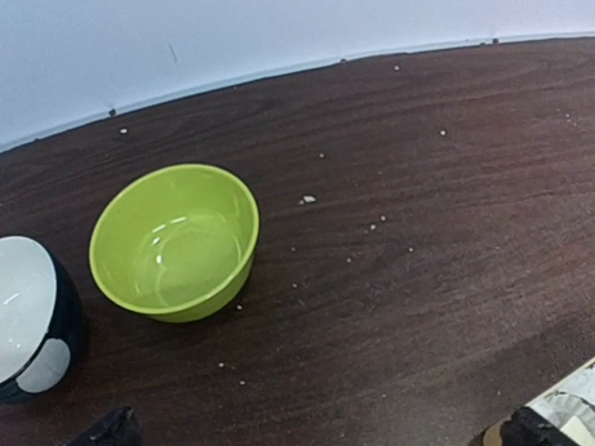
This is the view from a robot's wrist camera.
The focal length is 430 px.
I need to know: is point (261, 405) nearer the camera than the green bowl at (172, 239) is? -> yes
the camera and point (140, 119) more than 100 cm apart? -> no
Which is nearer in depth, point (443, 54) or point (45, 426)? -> point (45, 426)
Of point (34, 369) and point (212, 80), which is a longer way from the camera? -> point (212, 80)
